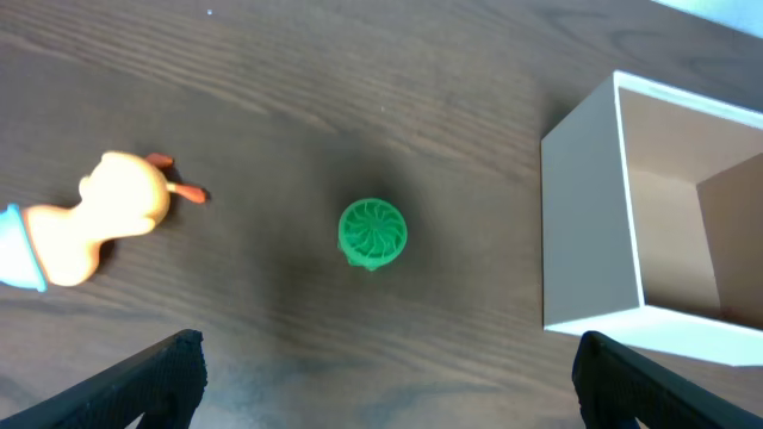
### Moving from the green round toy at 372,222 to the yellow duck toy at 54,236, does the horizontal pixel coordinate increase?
no

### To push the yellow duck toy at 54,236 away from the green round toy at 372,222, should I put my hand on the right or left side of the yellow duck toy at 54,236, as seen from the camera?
right

